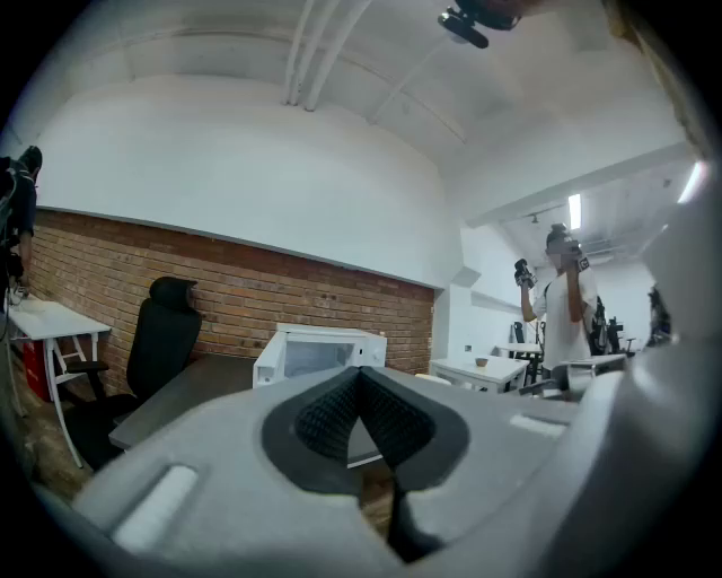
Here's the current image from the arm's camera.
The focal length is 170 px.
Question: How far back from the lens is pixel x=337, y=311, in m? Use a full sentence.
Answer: The z-distance from the camera to pixel x=337, y=311 is 1.214 m.

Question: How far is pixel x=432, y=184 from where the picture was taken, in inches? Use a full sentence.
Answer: Pixel x=432, y=184 appears at a camera distance of 71.3 in.

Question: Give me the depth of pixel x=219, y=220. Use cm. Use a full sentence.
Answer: Pixel x=219, y=220 appears at a camera distance of 77.8 cm.

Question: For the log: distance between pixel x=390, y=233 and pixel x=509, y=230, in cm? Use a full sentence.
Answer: The distance from pixel x=390, y=233 to pixel x=509, y=230 is 381.7 cm.

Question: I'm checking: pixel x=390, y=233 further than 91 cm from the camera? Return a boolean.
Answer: true

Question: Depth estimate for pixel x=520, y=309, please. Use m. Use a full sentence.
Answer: Relative to the camera, pixel x=520, y=309 sits at a depth of 3.250 m.

